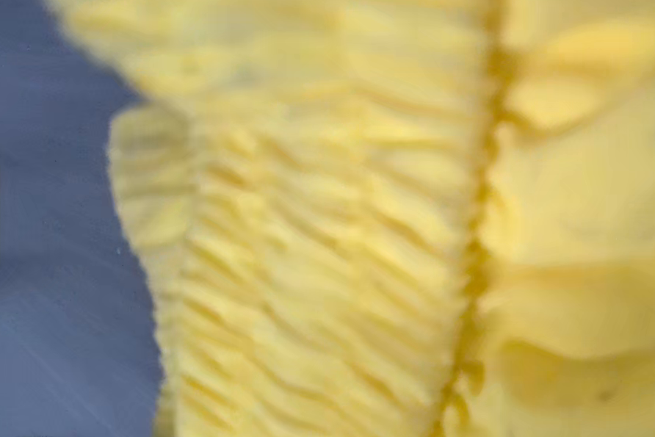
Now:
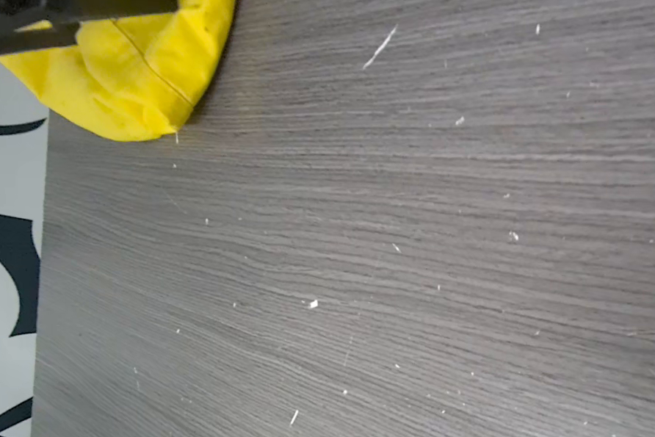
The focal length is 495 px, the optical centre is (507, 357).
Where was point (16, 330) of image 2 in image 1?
out of view
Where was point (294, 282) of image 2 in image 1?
out of view
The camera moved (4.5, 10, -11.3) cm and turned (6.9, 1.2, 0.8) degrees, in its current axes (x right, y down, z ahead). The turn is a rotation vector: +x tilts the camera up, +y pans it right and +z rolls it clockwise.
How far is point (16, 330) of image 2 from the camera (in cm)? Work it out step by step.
In image 1: out of view, so can't triangulate
Depth by eye ≈ 50.7 cm
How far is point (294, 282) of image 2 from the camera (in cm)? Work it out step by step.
In image 1: out of view, so can't triangulate
Depth by eye ≈ 25.9 cm
